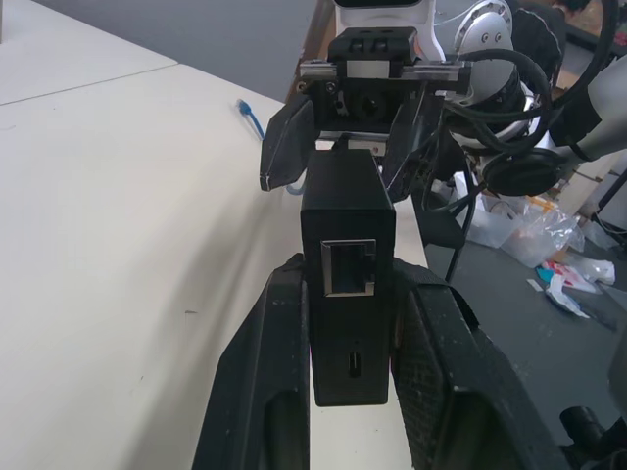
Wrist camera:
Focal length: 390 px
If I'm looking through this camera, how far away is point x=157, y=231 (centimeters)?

25.7 cm

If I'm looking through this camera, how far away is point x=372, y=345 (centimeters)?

8.8 cm

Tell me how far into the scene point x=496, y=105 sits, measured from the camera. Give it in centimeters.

29.0 cm

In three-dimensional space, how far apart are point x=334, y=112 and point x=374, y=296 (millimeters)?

129 mm

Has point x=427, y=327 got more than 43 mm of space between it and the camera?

yes

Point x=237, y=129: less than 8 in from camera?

no

